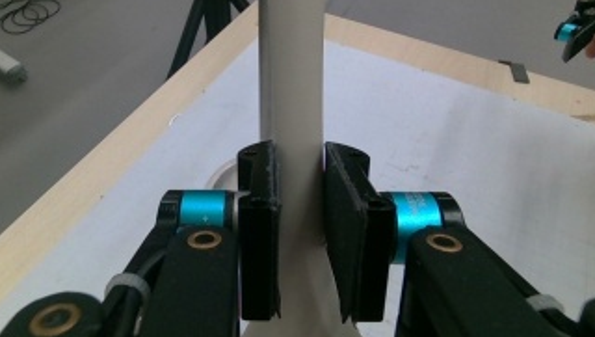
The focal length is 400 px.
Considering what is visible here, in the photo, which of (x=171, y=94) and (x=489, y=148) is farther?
(x=171, y=94)

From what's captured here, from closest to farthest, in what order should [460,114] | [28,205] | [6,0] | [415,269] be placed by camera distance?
[415,269]
[460,114]
[28,205]
[6,0]

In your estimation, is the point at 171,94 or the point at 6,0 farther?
the point at 6,0

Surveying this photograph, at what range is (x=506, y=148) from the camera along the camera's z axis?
51.9 cm

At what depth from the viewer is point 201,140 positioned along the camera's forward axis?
490 mm

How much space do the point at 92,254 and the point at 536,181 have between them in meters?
0.495

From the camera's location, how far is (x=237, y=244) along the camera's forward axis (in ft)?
0.223

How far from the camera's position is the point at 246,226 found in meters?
0.076

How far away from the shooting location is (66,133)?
1294mm

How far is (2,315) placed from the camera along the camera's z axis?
0.345m

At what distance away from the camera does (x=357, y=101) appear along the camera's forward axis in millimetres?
552

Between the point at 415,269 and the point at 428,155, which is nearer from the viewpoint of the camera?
the point at 415,269

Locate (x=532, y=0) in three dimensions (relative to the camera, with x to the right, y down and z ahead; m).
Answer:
(1.106, -0.794, 1.983)

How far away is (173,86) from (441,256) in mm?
556

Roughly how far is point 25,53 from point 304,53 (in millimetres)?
1870

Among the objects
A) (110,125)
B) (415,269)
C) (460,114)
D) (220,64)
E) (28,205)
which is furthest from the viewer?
(110,125)

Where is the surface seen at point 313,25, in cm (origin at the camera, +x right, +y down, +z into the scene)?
(0.4, -3.4, 9.6)

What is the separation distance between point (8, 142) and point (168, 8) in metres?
0.913

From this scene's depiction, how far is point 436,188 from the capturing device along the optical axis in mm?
472

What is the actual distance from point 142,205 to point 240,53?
0.304 m

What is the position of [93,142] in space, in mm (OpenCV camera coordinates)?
(-676, -86, 1275)

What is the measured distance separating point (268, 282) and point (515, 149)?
1.698 feet

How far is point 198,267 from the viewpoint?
0.204 feet
